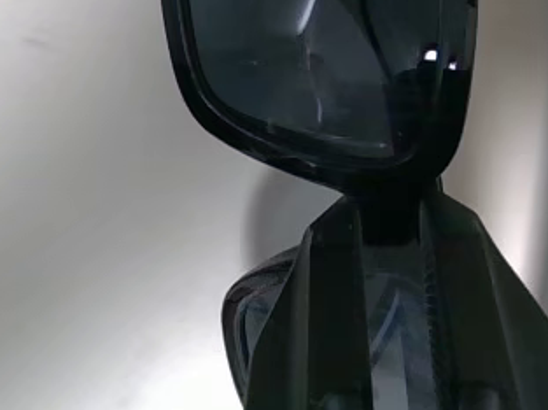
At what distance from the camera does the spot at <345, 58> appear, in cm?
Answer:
Close to 11.6 cm.
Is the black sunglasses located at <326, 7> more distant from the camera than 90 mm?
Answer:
Yes.
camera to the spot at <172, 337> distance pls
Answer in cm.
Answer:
Depth: 17.4 cm.
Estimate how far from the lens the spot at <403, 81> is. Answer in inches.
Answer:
Roughly 4.5 in from the viewpoint.
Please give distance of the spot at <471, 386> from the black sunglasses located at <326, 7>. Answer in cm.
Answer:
6.5 cm or so.
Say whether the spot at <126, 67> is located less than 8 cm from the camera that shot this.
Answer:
No.
